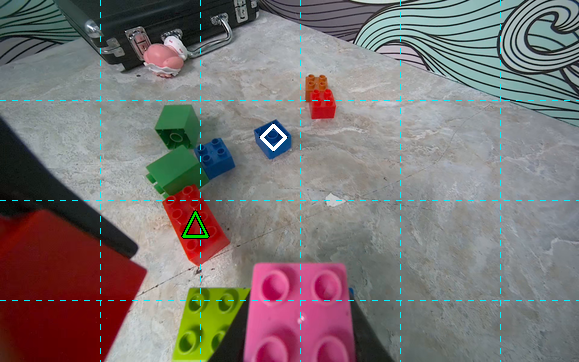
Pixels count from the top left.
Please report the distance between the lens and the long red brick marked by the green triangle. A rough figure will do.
0.18 metres
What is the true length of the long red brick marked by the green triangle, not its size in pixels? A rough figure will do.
0.07 metres
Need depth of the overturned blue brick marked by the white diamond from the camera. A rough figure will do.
0.24 metres
